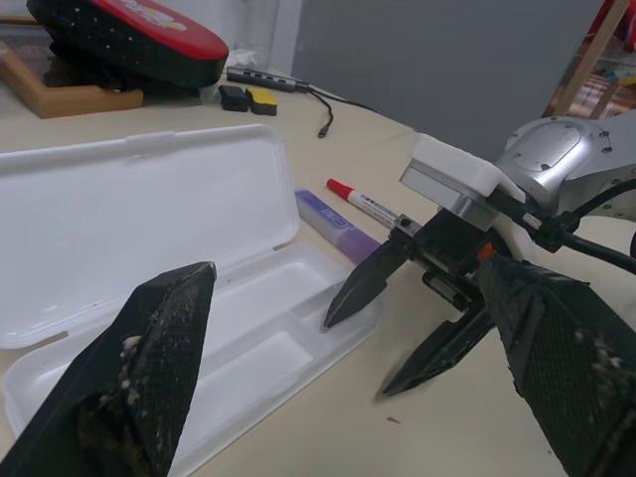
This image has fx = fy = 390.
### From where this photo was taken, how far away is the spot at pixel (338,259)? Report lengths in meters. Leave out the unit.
0.316

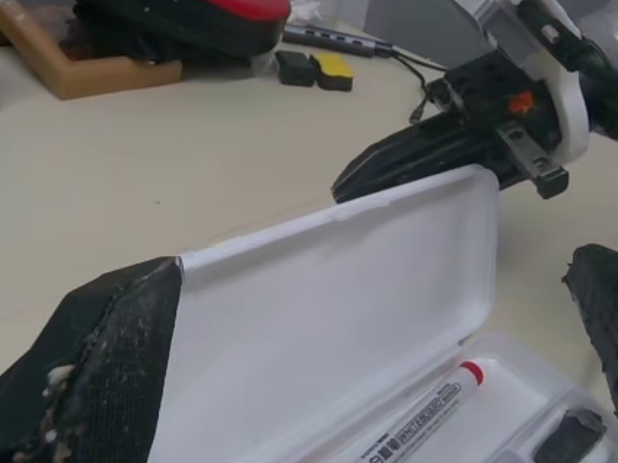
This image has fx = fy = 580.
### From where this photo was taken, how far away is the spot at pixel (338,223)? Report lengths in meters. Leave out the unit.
0.228

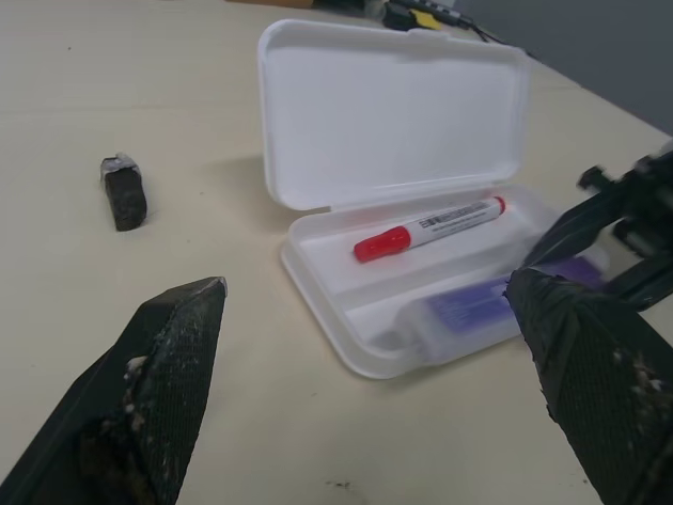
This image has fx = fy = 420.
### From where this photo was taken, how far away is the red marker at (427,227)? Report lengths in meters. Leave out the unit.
0.244

